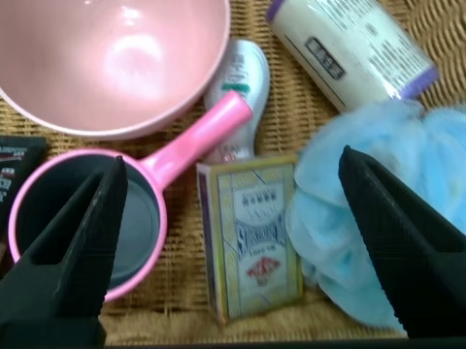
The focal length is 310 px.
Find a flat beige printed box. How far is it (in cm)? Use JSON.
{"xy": [257, 237], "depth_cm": 18.4}
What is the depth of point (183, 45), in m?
0.236
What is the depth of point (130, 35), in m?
0.251
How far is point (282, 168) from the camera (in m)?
0.181
